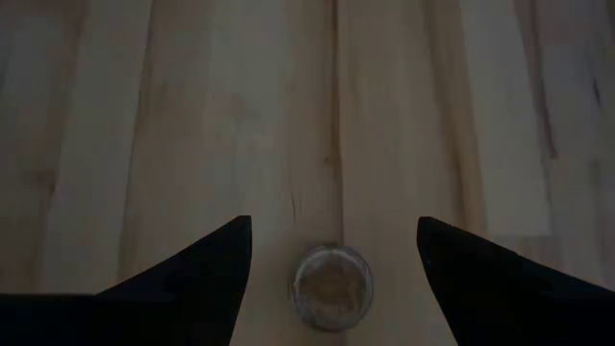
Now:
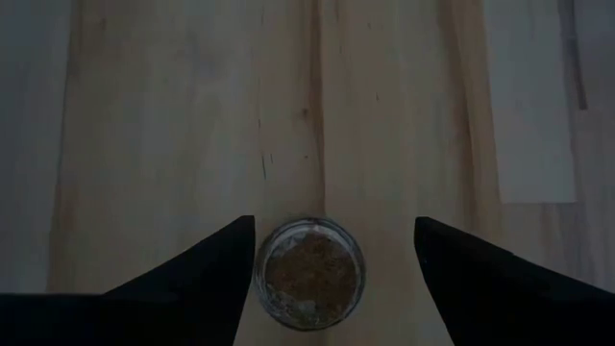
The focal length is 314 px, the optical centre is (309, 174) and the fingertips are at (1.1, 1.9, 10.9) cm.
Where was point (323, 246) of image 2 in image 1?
[340, 264]
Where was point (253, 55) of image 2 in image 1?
[284, 111]
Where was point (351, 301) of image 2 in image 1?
[363, 307]
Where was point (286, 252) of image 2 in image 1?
[314, 270]
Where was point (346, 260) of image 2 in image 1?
[360, 276]
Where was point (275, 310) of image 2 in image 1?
[308, 313]
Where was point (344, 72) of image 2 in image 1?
[358, 125]
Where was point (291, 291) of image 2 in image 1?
[318, 300]
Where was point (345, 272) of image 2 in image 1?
[359, 285]
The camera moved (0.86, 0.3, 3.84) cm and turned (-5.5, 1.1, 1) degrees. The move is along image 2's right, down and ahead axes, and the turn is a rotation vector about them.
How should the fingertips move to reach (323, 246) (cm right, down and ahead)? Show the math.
In image 1: (340, 264)
Lens distortion: small
Without the rotation = (340, 264) rotated by (5.5, -1.1, -1) degrees = (335, 232)
Shift in y = 232 - 246 = -14 px
Pixels from centre = 232 - 174 = 58 px
Depth = (focal length * move down - pixels from centre * move ahead) / shift = (314 * 0.3 - 58 * 3.84) / (-14) = (94.2 - 222.72) / (-14) = -128.52 / (-14) = 9.2 cm
Right of the camera = (x - centre x) * depth / focal length = (323 - 309) * 9.2 / 314 = 0.4 cm
Down from the camera = (y - centre y) * depth / focal length = (246 - 174) * 9.2 / 314 = 2.1 cm
Offset = (right, down, depth) - fingertips = (0.4, 2.1, 9.2) - (1.1, 1.9, 10.9) = (-0.7, 0.2, -1.7) cm
If I closed now, would that point be between the fingertips? yes
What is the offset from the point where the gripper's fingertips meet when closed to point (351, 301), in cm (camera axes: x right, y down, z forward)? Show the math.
In image 1: (363, 307)
Lens distortion: small
Without the rotation = (363, 307) rotated by (5.5, -1.1, -1) degrees = (357, 272)
Shift in y = 272 - 301 = -29 px
Pixels from centre = 272 - 174 = 98 px
Depth = (focal length * move down - pixels from centre * move ahead) / shift = (314 * 0.3 - 98 * 3.84) / (-29) = (94.2 - 376.32) / (-29) = -282.12 / (-29) = 9.7 cm
Right of the camera = (x - centre x) * depth / focal length = (351 - 309) * 9.7 / 314 = 1.3 cm
Down from the camera = (y - centre y) * depth / focal length = (301 - 174) * 9.7 / 314 = 3.9 cm
Offset = (right, down, depth) - fingertips = (1.3, 3.9, 9.7) - (1.1, 1.9, 10.9) = (0.2, 2.0, -1.2) cm
If I closed now, would that point be between the fingertips? maybe
